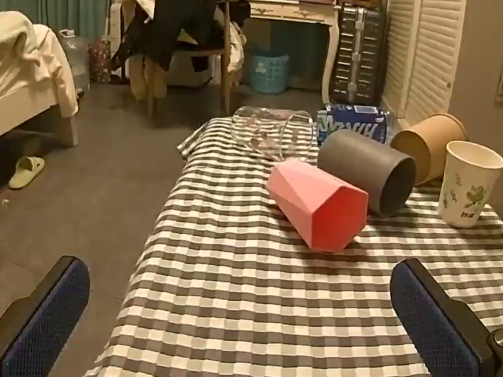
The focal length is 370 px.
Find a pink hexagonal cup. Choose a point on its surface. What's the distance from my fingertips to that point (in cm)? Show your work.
Where the fingertips would meet: pixel (238, 252), depth ≈ 13.1 cm
Pink hexagonal cup: pixel (323, 206), depth ≈ 29.3 cm
Forward = object depth - fingertip depth = 29.3 - 13.1 = 16.2 cm
Right of the fingertips ≈ 6.9 cm
Down from the fingertips ≈ 0.6 cm
Distance = sqrt(forward^2 + right^2 + down^2) = sqrt(16.2^2 + 6.9^2 + 0.6^2) = 17.6 cm
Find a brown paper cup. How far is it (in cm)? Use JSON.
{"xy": [426, 142], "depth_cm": 40.4}
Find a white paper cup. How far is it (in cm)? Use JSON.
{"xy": [472, 166], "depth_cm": 31.8}
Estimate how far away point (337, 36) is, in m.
2.230
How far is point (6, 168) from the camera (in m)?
1.415
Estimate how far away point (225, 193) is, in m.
0.403
